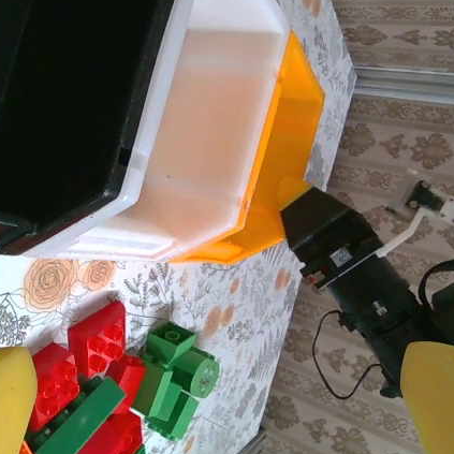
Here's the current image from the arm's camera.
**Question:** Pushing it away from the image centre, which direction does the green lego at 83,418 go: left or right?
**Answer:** left

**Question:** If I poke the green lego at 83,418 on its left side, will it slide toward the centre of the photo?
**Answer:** yes

